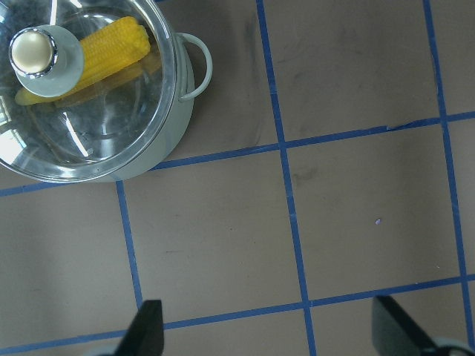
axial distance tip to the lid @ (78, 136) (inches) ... 11.5
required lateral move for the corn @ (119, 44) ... left
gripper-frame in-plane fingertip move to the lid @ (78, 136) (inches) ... left: 8.7, up: 3.3
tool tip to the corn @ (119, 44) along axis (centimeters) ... 25.9
